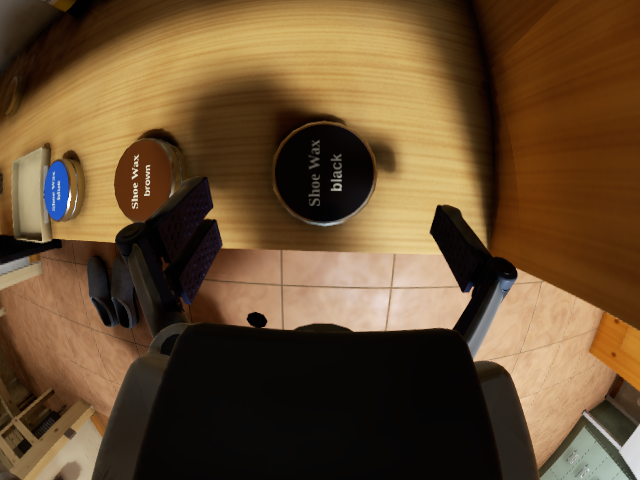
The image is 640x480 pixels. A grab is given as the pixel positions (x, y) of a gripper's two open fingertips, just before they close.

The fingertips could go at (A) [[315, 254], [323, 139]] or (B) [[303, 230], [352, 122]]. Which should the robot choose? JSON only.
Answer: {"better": "B", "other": "finger_hits_object"}

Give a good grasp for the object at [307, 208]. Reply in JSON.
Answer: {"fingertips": [[264, 183], [384, 168]]}

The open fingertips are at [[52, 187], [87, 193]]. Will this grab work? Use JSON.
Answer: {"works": true}

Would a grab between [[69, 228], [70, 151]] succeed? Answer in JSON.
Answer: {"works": true}

